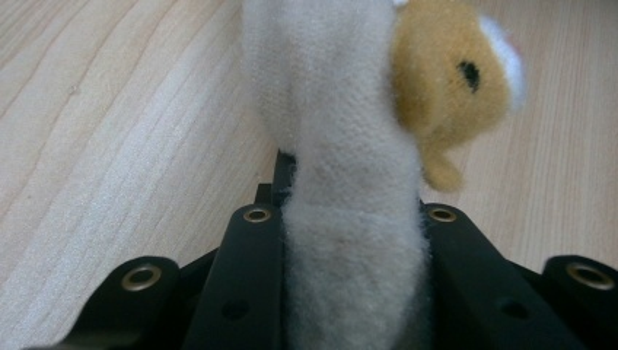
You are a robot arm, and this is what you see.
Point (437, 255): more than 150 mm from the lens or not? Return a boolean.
False
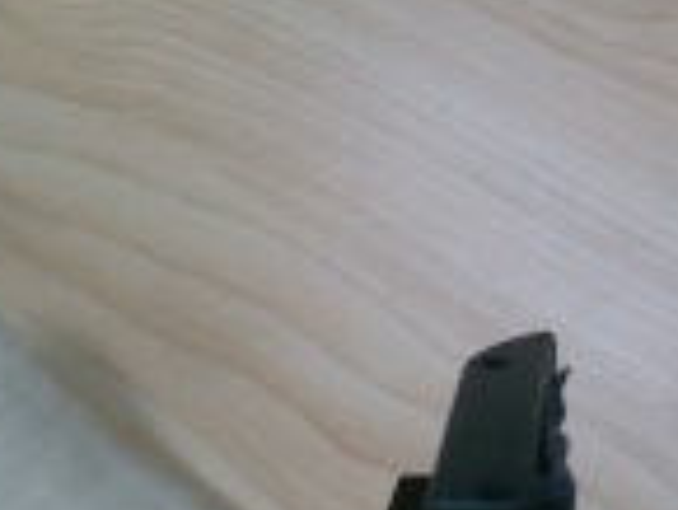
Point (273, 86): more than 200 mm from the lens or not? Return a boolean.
True
